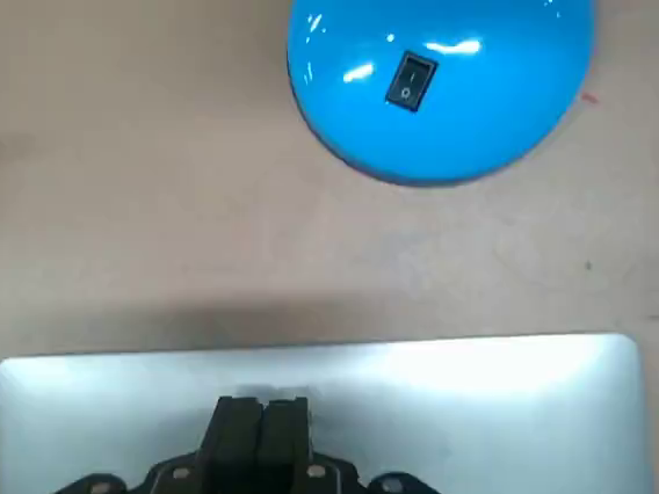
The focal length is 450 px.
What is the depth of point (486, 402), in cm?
20.3
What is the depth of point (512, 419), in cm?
20.2
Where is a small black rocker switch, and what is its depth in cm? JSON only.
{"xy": [407, 81], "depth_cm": 18.4}
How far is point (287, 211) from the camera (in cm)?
22.3
